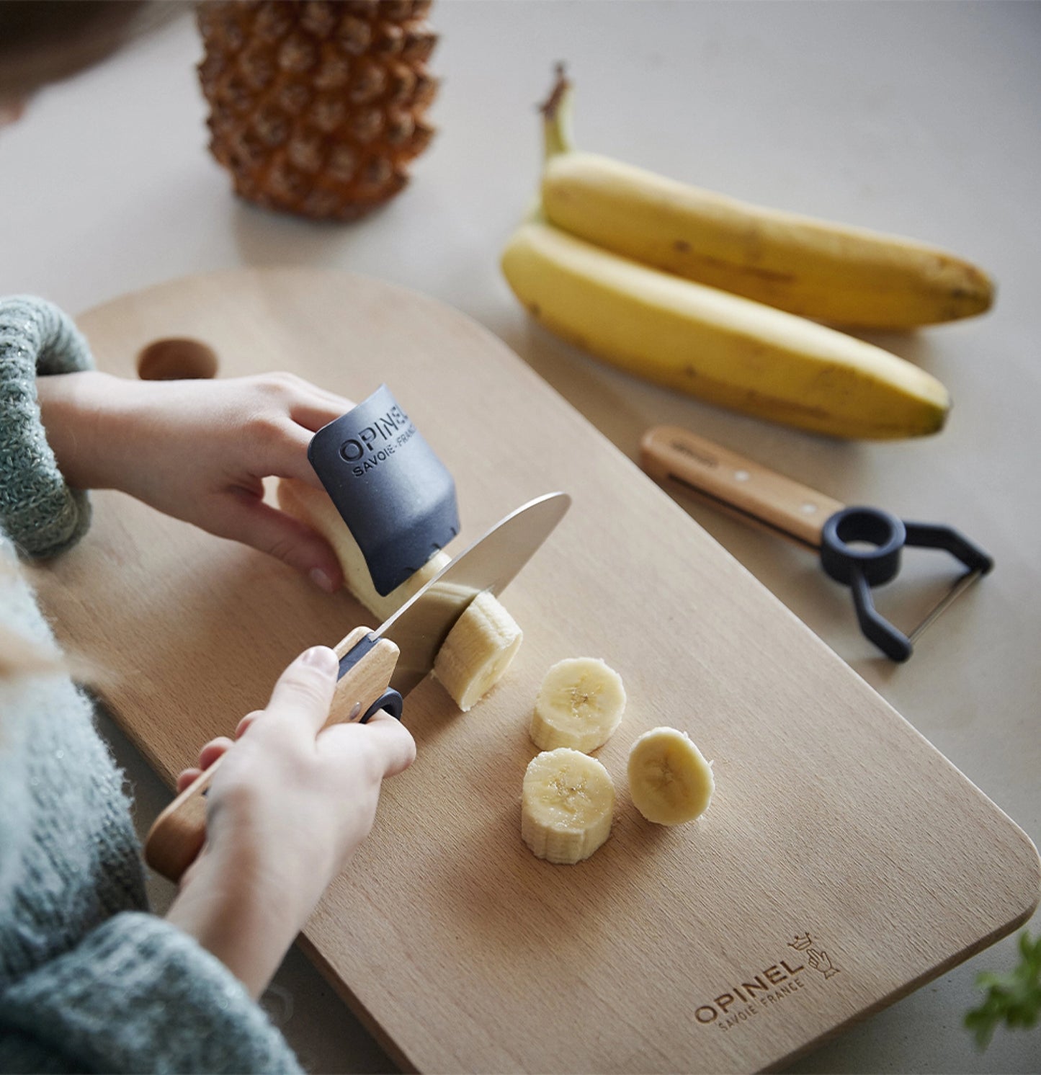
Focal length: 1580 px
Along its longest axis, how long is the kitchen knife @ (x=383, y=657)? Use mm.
179 mm
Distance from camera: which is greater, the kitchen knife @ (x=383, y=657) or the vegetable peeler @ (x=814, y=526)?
The vegetable peeler
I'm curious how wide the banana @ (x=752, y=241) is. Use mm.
38 mm
